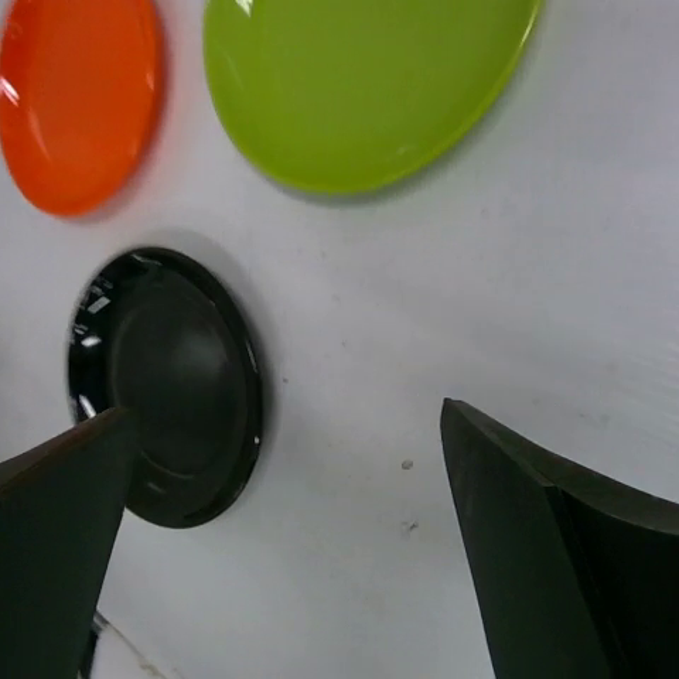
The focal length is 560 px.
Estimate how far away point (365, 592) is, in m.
0.25
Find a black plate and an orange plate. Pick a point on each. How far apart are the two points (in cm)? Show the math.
Black plate: pixel (161, 347), depth ≈ 29.9 cm
Orange plate: pixel (81, 62), depth ≈ 31.7 cm
Gap in the image plane ≈ 17.1 cm
Depth gap = 31.7 − 29.9 = 1.8 cm
Total distance = √(gap in the image plane² + depth gap²) = √(17.1² + 1.8²) = 17.2 cm
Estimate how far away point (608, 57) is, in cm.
18.0
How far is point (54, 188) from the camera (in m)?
0.34
